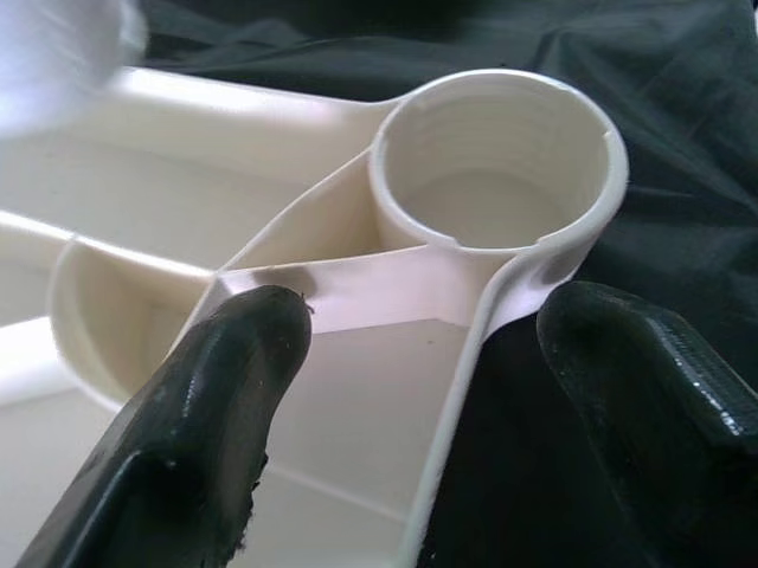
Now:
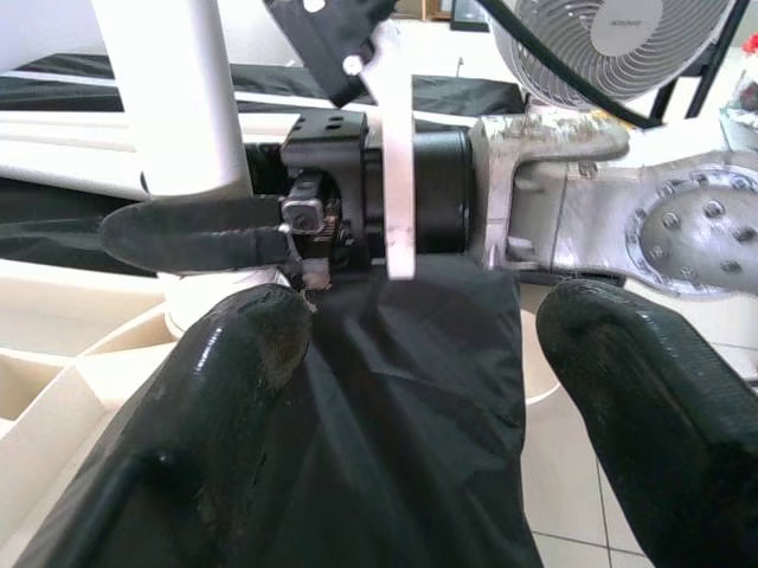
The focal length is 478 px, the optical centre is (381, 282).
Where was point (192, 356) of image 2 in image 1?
on the gripper
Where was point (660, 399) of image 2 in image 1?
on the gripper
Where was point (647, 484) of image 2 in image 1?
on the gripper
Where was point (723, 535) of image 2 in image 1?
on the gripper
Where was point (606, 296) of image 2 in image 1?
on the gripper
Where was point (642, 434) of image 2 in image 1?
on the gripper
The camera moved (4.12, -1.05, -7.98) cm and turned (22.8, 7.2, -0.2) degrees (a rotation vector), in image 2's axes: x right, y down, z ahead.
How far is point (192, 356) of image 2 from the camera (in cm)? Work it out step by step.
Same point in image 1: it moves with the camera, so can't triangulate
Estimated depth ≈ 6.9 cm
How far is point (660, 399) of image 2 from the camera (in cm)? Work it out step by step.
Same point in image 1: it moves with the camera, so can't triangulate
Estimated depth ≈ 6.5 cm
